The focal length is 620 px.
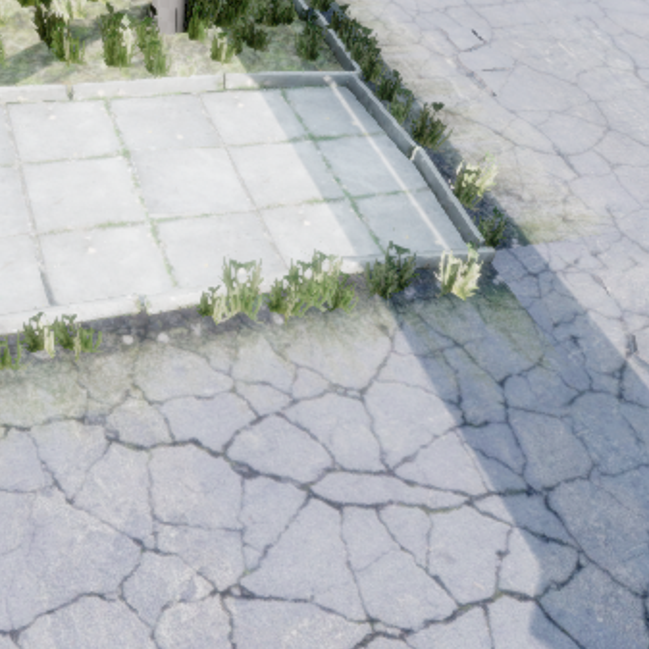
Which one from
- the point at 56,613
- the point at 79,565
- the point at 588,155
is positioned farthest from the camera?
the point at 588,155

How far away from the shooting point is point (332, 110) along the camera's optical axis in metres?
7.56

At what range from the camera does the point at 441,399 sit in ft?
16.2

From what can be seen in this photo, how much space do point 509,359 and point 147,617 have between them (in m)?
3.60

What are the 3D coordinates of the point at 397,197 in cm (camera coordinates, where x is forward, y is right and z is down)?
(667, 71, -122)

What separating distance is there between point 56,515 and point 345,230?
3749 millimetres

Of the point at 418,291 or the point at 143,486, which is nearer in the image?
the point at 143,486

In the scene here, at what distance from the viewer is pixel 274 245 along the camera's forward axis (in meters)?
5.80

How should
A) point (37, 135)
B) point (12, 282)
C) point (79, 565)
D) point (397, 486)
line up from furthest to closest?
1. point (37, 135)
2. point (12, 282)
3. point (397, 486)
4. point (79, 565)

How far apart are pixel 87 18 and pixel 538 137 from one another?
5.55 meters

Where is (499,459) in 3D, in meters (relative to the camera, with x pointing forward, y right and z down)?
(4.65, 1.30, 1.04)

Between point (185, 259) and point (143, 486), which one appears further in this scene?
point (185, 259)

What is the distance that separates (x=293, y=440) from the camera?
4391 mm

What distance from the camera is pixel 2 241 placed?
5128 millimetres

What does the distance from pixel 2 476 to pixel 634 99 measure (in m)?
9.04

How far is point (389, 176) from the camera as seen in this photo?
6900 millimetres

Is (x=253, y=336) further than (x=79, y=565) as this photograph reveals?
Yes

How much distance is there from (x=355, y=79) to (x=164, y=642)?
6590 millimetres

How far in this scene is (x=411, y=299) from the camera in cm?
567

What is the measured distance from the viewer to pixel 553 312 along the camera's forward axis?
19.4 ft

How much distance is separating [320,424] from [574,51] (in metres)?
7.79

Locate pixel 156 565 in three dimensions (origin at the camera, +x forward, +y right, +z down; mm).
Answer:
(3544, -1039, 1493)

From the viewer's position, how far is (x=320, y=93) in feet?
25.5
